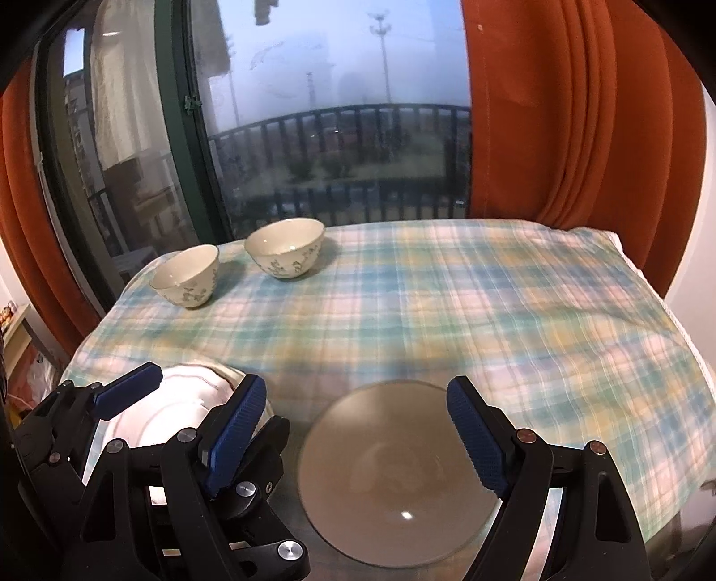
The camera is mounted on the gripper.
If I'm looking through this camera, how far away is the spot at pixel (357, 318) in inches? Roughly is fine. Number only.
13
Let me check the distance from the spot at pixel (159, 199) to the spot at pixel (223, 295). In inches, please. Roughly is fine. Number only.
29
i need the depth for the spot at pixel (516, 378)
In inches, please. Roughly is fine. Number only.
10
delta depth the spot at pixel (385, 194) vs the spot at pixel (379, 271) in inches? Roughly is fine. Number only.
10
